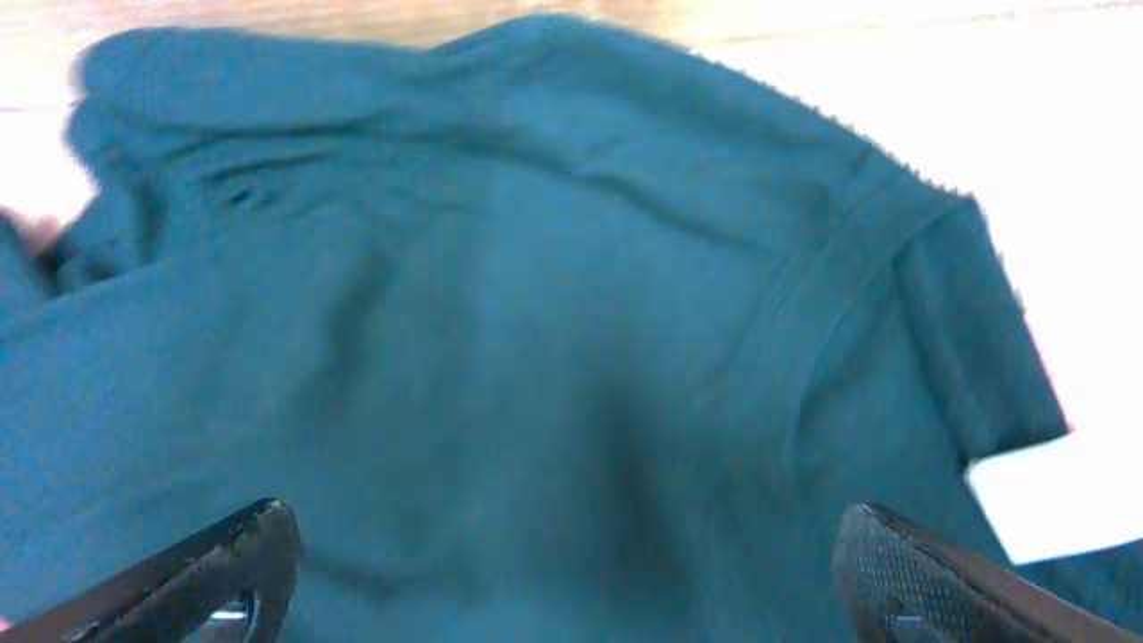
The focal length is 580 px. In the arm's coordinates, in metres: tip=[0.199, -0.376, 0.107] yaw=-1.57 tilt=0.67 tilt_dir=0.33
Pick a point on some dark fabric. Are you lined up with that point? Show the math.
Dark fabric: at (497, 293)
Going straight down, the gripper lands at: (649, 479)
Error right in the image ~ -0.060 m
Error up in the image ~ 0.072 m
Image right, in the arm's axes = (cos(yaw), sin(yaw)) = (cos(-1.57), sin(-1.57)) = (0.001, -1.000)
Image up, in the arm's axes = (-sin(yaw), cos(yaw)) = (1.000, 0.001)
Move = error right * image right + error up * image up = -0.060 * (0.001, -1.000) + 0.072 * (1.000, 0.001) = (0.072, 0.060) m
Target = tip + move = (0.199, -0.376) + (0.072, 0.060) = (0.271, -0.316) m
Length of the move = sqrt(0.072**2 + 0.060**2) = 0.094 m
Lined up (within 0.02 m)? 0.094 >= 0.02, so no
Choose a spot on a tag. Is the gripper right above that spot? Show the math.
Tag: at (1058, 490)
Going straight down, the gripper lands at: (649, 479)
Error right in the image ~ 0.125 m
Error up in the image ~ 0.000 m
Image right, in the arm's axes = (cos(yaw), sin(yaw)) = (cos(-1.57), sin(-1.57)) = (0.001, -1.000)
Image up, in the arm's axes = (-sin(yaw), cos(yaw)) = (1.000, 0.001)
Move = error right * image right + error up * image up = 0.125 * (0.001, -1.000) + 0.000 * (1.000, 0.001) = (0.000, -0.125) m
Target = tip + move = (0.199, -0.376) + (0.000, -0.125) = (0.199, -0.501) m
Length of the move = sqrt(0.000**2 + (-0.125)**2) = 0.125 m
Lined up (within 0.02 m)? 0.125 >= 0.02, so no
